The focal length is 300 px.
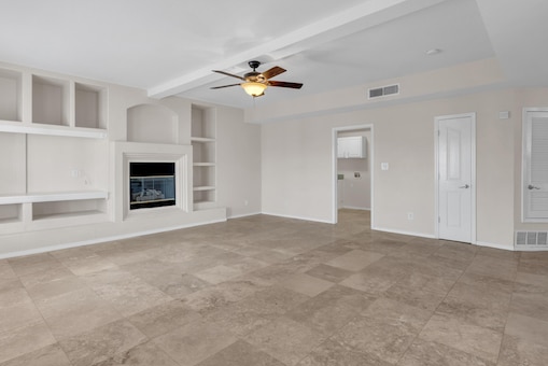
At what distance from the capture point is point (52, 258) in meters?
4.42

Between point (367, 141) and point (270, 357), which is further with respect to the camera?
point (367, 141)

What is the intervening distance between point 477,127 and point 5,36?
682 cm

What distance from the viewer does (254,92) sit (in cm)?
413

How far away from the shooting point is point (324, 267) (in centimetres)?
404

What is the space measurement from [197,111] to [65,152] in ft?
10.3

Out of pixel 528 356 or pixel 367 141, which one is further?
pixel 367 141

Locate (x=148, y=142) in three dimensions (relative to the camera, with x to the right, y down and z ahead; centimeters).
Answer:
(-262, -85, 619)

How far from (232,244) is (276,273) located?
157 cm

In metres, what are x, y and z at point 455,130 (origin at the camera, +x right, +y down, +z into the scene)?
(3.12, -0.91, 5.24)

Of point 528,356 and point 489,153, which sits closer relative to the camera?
point 528,356

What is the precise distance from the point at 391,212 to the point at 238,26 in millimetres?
4554

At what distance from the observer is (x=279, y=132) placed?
8019 mm

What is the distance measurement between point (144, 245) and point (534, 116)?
21.6 feet

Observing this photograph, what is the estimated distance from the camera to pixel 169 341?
234cm

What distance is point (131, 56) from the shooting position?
13.8 ft

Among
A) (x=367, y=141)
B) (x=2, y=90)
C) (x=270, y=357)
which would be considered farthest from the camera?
(x=367, y=141)

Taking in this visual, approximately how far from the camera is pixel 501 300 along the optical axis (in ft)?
10.1

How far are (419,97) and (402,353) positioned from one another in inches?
170

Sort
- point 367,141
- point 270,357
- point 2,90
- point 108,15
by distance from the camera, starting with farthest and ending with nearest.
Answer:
point 367,141
point 2,90
point 108,15
point 270,357

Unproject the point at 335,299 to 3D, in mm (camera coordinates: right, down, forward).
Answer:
(605, 1153, 3084)

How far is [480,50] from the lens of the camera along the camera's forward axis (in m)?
4.00

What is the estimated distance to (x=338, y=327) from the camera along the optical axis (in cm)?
256
